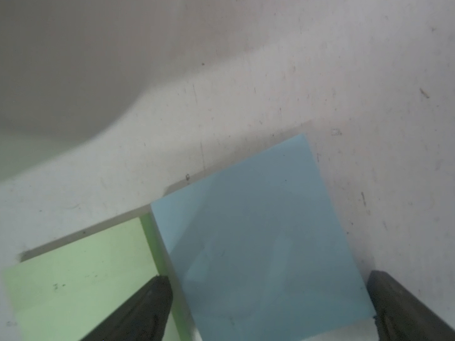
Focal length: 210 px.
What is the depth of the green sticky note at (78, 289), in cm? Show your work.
Physical size: about 7.6 cm
Edges: (15, 315), (153, 260)
Apparent size = sqrt((153 - 15)^2 + (315 - 260)^2) = 149 px
Distance = focal length * physical size / apparent size = 210 * 7.6 / 149 = 10.7 cm
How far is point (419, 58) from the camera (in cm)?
9.3
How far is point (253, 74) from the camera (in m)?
0.097
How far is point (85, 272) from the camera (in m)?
0.104
